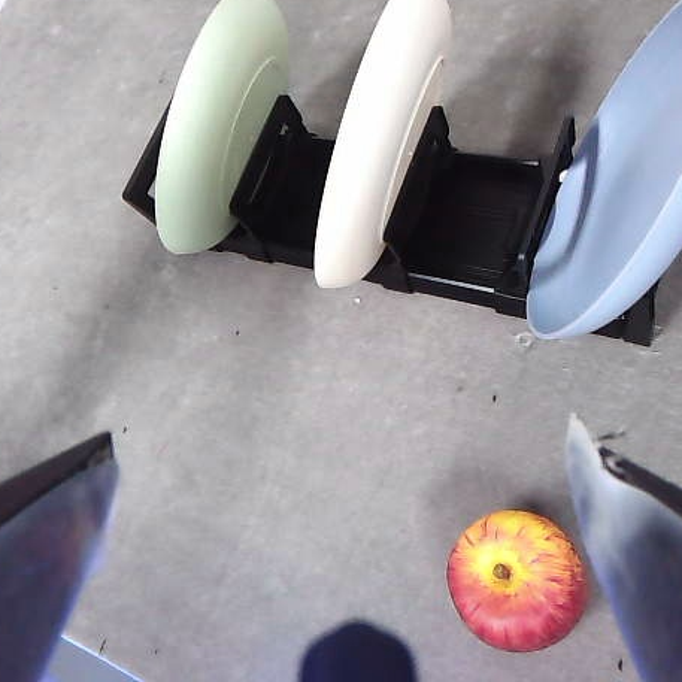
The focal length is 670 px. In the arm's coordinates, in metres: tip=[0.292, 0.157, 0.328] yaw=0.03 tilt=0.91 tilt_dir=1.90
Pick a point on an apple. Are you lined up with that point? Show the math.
Apple: at (517, 570)
Spot straight below the gripper: (515, 592)
Offset right in the image ~ 0.002 m
Offset up in the image ~ 0.011 m
Image right, in the arm's axes = (cos(yaw), sin(yaw)) = (cos(0.03), sin(0.03)) = (1.000, 0.030)
Image up, in the arm's axes = (-sin(yaw), cos(yaw)) = (-0.030, 1.000)
Move = offset right * image right + offset up * image up = 0.002 * (1.000, 0.030) + 0.011 * (-0.030, 1.000) = (0.002, 0.011) m
New position = tip + move = (0.292, 0.157) + (0.002, 0.011) = (0.294, 0.168) m
Length of the move = sqrt(0.002**2 + 0.011**2) = 0.011 m
Lined up (within 0.02 m)? 0.011 < 0.02, so yes
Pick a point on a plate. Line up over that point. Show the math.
Plate: at (655, 151)
Spot straight below the gripper: (515, 592)
Offset right in the image ~ 0.108 m
Offset up in the image ~ 0.228 m
Image right, in the arm's axes = (cos(yaw), sin(yaw)) = (cos(0.03), sin(0.03)) = (1.000, 0.030)
Image up, in the arm's axes = (-sin(yaw), cos(yaw)) = (-0.030, 1.000)
Move = offset right * image right + offset up * image up = 0.108 * (1.000, 0.030) + 0.228 * (-0.030, 1.000) = (0.101, 0.231) m
New position = tip + move = (0.292, 0.157) + (0.101, 0.231) = (0.393, 0.388) m
Length of the move = sqrt(0.101**2 + 0.231**2) = 0.252 m
Lined up already (within 0.02 m)? 0.252 >= 0.02, so no
